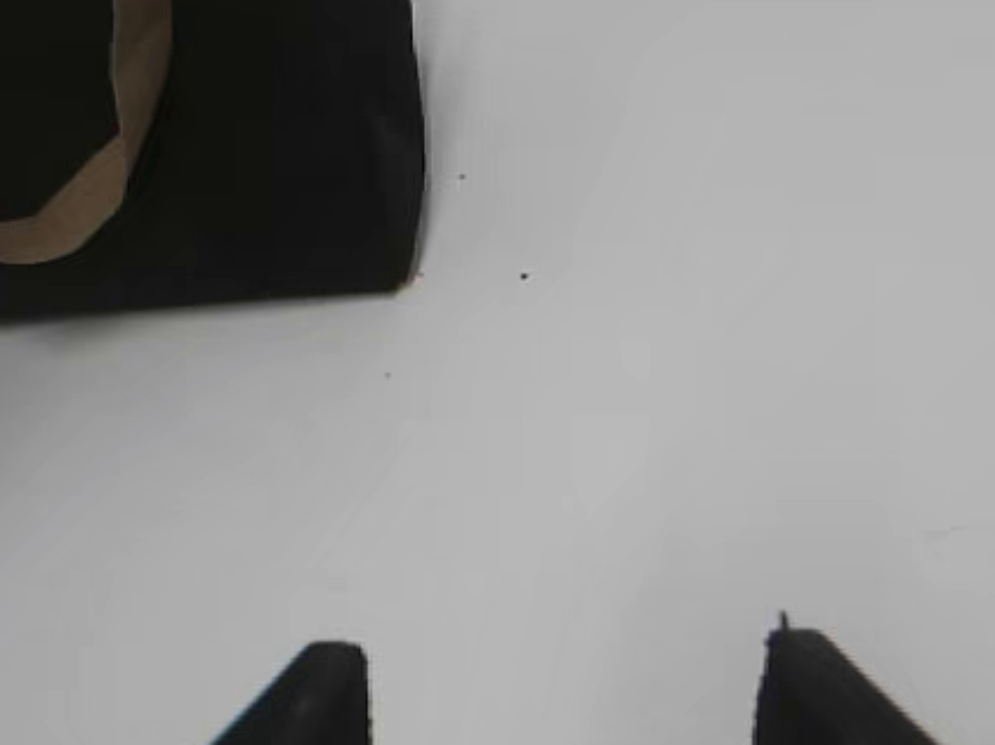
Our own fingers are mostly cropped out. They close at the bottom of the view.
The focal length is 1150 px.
how far left right up down to get on the bag at (57, 140)
Answer in centimeters.
=> left: 17.7, then up: 1.3
How much reach is still needed along the approach axis to get level with the bag at (57, 140)? Answer in centimeters. Digits only.
=> 34.1
